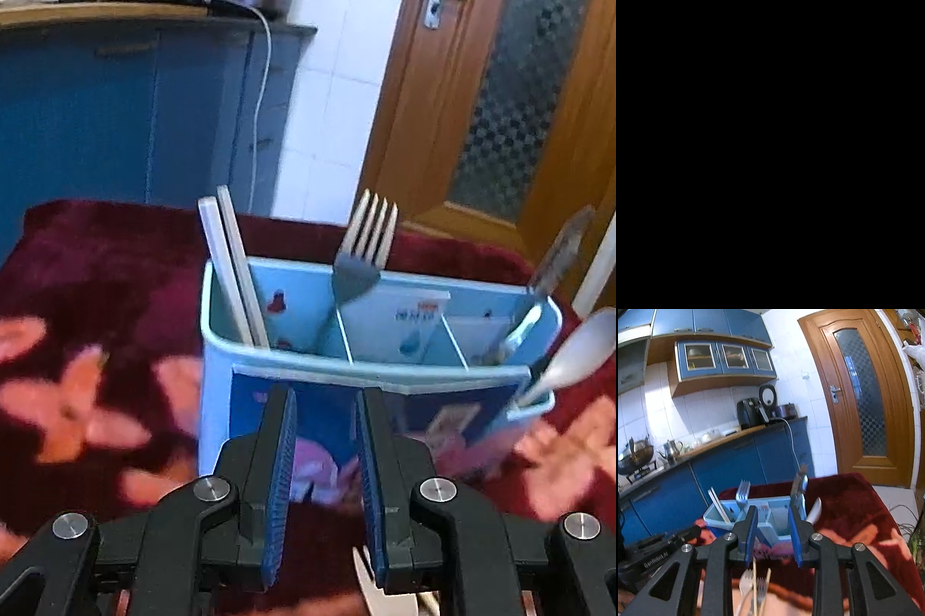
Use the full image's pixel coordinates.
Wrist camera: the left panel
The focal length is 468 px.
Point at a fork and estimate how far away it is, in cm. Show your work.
Position in the image: (363, 245)
Opposite edges: (344, 306), (384, 198)
Size in the image = √((384 - 344)² + (306 - 198)²) = 115 px
True size ≈ 5.8 cm
Depth = focal length · true size / size in the image = 468 · 5.8 / 115 = 23.6 cm
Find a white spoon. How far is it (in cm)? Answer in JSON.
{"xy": [582, 352], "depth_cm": 23.9}
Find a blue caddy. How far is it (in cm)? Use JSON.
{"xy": [341, 367], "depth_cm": 17.2}
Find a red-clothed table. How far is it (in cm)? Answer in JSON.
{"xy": [38, 329], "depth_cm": 28.7}
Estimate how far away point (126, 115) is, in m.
0.745
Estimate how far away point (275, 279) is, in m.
0.223
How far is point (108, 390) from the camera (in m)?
0.265
